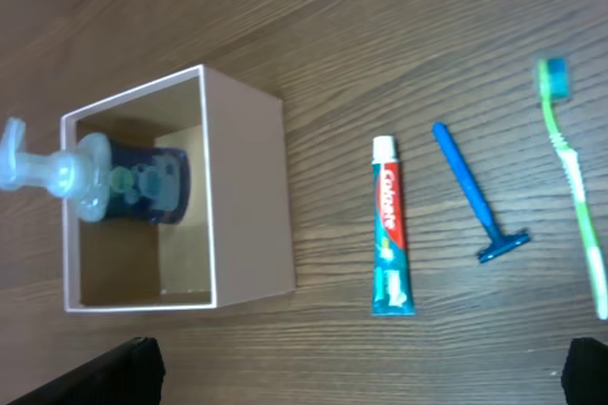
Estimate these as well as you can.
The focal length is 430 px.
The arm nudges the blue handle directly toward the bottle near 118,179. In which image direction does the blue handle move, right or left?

left

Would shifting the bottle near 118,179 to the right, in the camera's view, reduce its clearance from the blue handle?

yes

